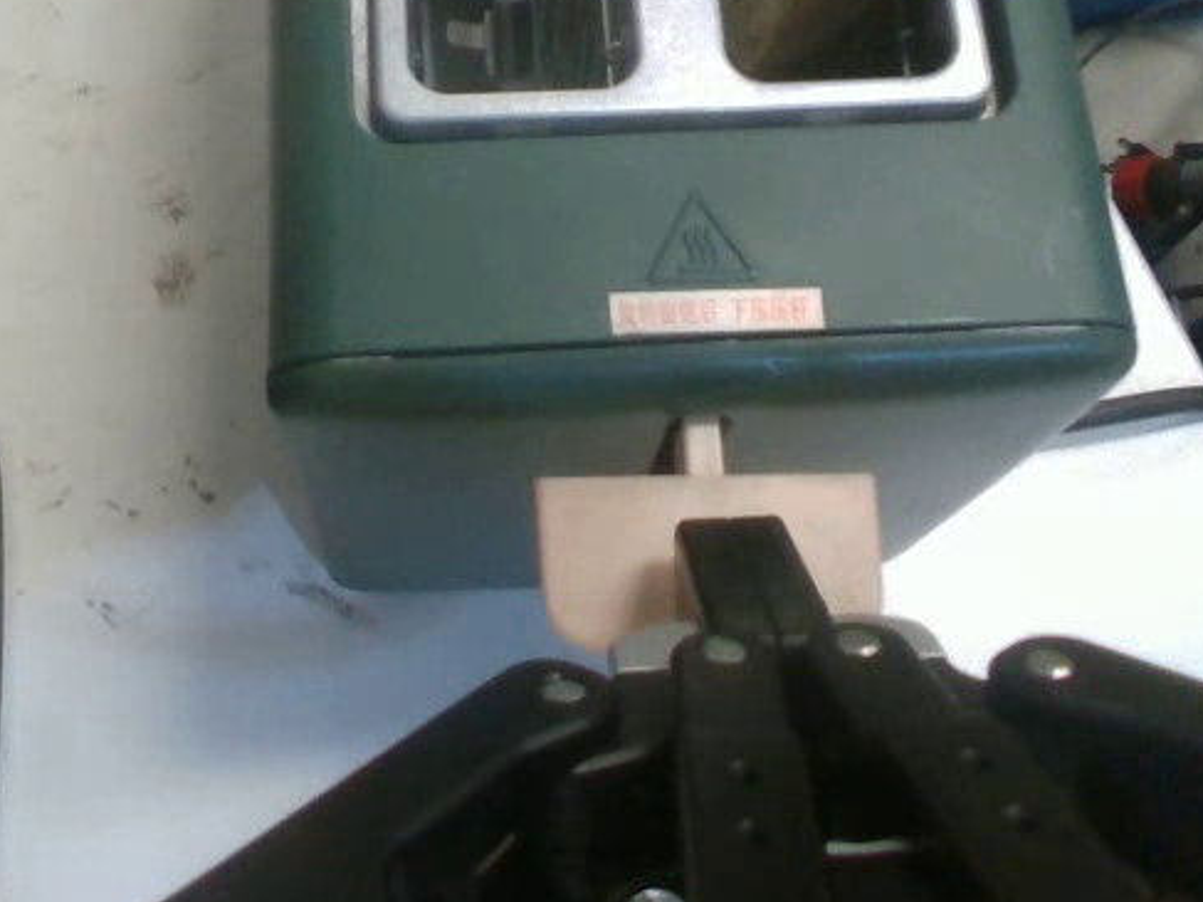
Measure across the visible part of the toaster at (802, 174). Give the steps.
Actual size ≈ 12.2 cm
Endpoints: (274, 177), (1097, 173)
Apparent size = √((1097 - 274)² + (177 - 173)²) = 823 px
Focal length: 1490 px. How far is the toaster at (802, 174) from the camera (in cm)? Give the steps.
Distance from the camera = focal length · actual size / apparent size = 1490 · 12.2 / 823 = 22.1 cm
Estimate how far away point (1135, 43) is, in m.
1.047
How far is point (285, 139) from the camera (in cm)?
22.4
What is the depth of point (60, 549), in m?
0.360
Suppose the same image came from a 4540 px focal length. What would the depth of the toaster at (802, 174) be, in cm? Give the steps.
Distance from the camera = focal length · actual size / apparent size = 4540 · 12.2 / 823 = 67.3 cm
